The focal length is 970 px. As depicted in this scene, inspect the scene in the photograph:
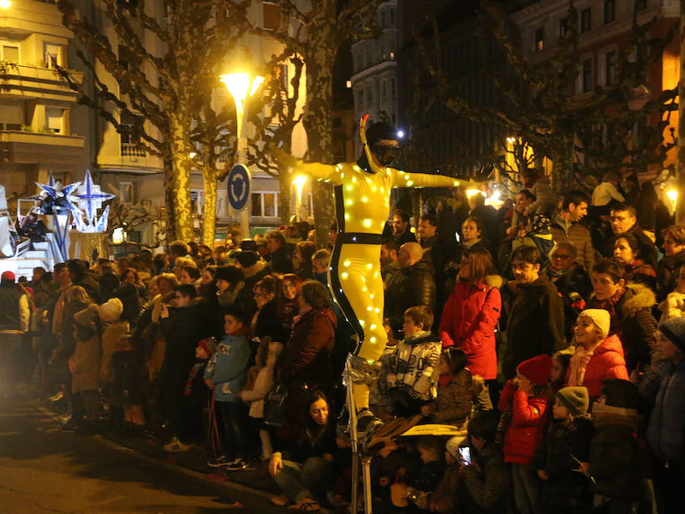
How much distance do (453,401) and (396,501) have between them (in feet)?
3.11

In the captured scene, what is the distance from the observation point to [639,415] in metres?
6.33

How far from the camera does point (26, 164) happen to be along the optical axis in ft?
147

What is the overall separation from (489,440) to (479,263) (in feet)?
6.44

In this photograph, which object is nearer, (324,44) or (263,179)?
(324,44)

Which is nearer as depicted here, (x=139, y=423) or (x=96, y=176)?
(x=139, y=423)

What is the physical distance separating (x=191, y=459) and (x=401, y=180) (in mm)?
4428

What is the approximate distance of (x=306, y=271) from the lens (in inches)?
468

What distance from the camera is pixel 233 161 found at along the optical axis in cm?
2825

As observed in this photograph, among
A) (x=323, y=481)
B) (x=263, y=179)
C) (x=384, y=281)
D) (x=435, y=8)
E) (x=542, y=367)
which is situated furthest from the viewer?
(x=435, y=8)

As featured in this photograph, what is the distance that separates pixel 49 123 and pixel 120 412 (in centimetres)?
3688

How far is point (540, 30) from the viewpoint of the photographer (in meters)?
57.9

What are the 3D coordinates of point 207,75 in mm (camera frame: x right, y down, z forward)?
(-3651, -4903, 26177)

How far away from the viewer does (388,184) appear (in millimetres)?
7972

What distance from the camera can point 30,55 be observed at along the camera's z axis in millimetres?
45540

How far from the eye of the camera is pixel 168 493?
920 centimetres

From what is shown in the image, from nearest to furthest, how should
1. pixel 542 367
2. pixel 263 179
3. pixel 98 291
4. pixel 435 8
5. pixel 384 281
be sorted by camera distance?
pixel 542 367 → pixel 384 281 → pixel 98 291 → pixel 263 179 → pixel 435 8

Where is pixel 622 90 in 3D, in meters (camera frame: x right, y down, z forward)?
(7.56, -4.51, 26.35)

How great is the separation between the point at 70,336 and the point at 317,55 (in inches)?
216

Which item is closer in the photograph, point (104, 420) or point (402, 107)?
point (104, 420)

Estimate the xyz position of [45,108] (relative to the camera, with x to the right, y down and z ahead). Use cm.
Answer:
(-1422, -712, 4620)

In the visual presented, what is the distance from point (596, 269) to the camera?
303 inches

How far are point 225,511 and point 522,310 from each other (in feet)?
10.3
